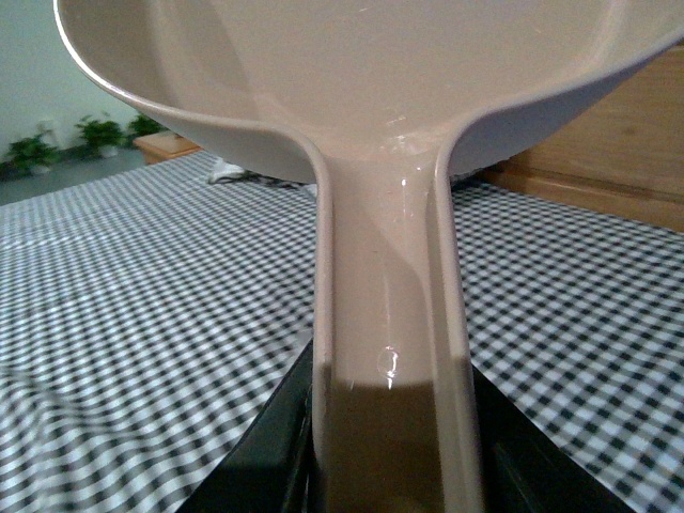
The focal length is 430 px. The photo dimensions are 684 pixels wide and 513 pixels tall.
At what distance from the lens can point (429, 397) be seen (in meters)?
0.081

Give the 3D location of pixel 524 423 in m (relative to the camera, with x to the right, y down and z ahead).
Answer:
(0.032, 0.028, 0.074)

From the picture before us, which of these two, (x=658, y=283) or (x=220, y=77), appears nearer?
(x=220, y=77)

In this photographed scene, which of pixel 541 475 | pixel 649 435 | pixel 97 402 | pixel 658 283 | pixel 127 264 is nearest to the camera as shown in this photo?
pixel 541 475

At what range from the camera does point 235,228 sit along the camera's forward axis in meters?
0.838

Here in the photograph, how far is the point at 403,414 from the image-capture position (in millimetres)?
81

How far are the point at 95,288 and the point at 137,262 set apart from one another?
0.087m

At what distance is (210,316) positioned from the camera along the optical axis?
1.912ft

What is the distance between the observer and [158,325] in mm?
578

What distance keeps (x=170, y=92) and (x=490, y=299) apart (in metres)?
0.486

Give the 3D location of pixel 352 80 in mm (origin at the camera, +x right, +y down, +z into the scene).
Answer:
(4, -71, 166)

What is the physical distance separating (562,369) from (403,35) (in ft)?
1.292

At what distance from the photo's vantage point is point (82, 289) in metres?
0.698

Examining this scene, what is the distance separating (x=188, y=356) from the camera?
1.678 feet

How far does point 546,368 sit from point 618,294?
7.23 inches

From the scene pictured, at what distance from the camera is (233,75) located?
0.177 m

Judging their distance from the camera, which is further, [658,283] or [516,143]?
[658,283]
